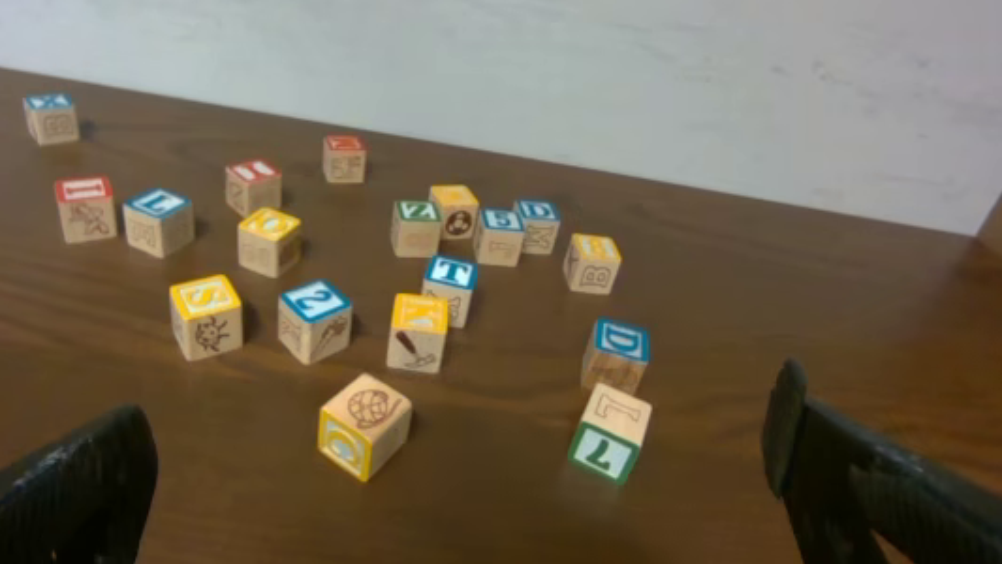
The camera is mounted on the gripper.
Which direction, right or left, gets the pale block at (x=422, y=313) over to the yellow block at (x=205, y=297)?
Left
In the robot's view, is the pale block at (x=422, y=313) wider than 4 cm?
No
